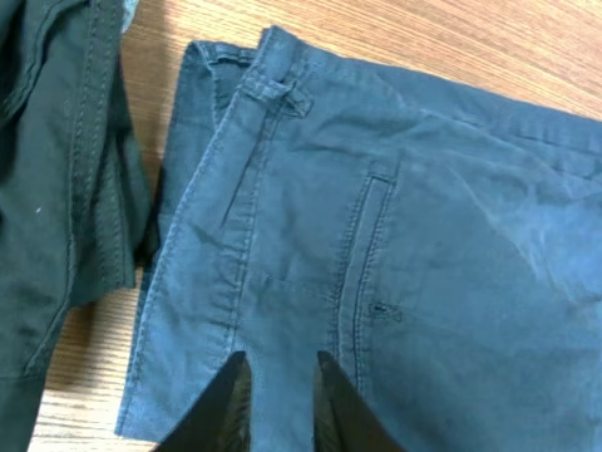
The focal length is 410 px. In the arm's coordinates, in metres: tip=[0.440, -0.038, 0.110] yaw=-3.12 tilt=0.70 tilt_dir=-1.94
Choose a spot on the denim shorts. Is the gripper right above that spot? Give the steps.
Denim shorts: pixel (423, 226)
Going straight down, the gripper lands at: (212, 334)
Gap right in the image ≈ 0.129 m
Gap up in the image ≈ 0.064 m
Image right, in the arm's axes = (cos(yaw), sin(yaw)) = (cos(-3.12), sin(-3.12)) = (-1.000, -0.022)
Image up, in the arm's axes = (-sin(yaw), cos(yaw)) = (0.022, -1.000)
Move = gap right × image right + gap up × image up = 0.129 × (-1.000, -0.022) + 0.064 × (0.022, -1.000) = (-0.128, -0.067) m
New position = tip + move = (0.440, -0.038) + (-0.128, -0.067) = (0.312, -0.105) m
Length of the move = √((-0.128)² + (-0.067)²) = 0.144 m
Lined up (within 0.02 m)? 0.144 ≥ 0.02, so no
